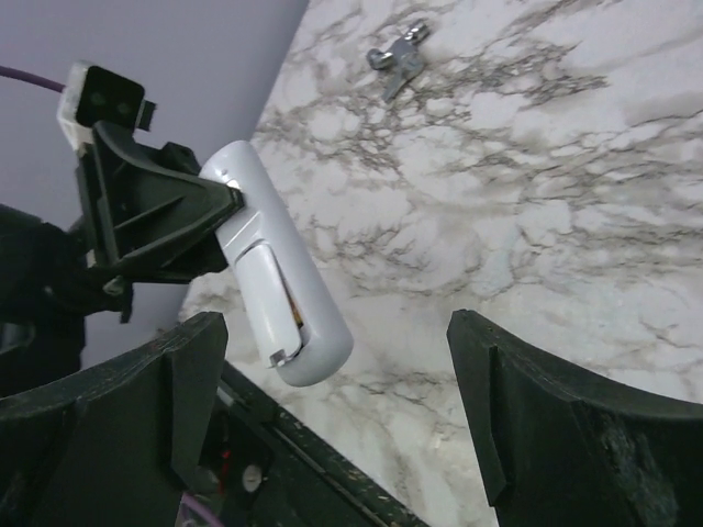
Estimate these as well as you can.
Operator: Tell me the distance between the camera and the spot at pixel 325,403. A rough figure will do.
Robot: 0.44 meters
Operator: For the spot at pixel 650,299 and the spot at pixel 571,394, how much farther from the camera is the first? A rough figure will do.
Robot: 0.20 meters
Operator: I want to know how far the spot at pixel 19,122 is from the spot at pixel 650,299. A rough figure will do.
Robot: 0.73 meters
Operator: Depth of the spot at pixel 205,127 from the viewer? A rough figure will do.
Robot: 0.72 meters
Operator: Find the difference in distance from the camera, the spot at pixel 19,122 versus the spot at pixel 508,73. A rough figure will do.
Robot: 0.15 meters
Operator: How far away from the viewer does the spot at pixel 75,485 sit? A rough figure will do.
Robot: 0.07 meters
